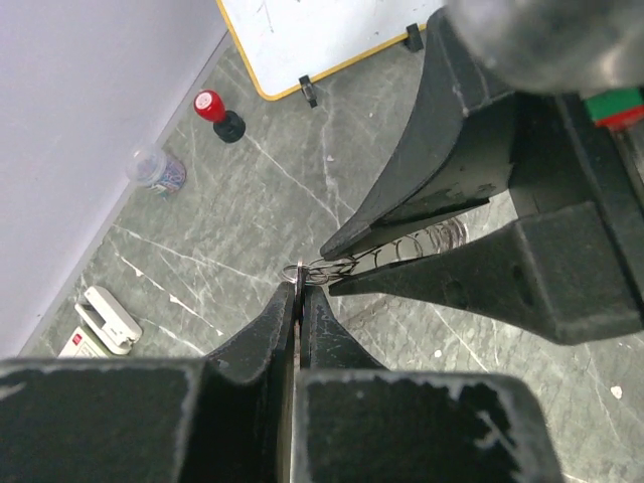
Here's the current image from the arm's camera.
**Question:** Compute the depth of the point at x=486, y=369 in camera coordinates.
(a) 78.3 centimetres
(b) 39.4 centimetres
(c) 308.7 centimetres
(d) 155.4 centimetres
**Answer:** (b)

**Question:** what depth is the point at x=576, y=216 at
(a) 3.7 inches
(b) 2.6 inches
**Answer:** (b)

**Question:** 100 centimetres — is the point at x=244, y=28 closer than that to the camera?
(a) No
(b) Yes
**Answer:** (b)

